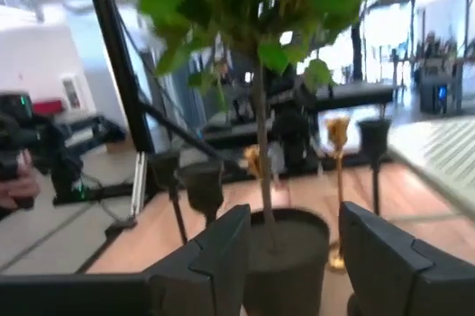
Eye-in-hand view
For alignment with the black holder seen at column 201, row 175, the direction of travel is left.
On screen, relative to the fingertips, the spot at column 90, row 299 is lower.
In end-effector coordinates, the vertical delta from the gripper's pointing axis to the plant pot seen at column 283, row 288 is 13.9 cm down.
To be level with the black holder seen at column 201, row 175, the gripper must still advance 7.3 cm.
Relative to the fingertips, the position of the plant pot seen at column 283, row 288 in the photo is lower.
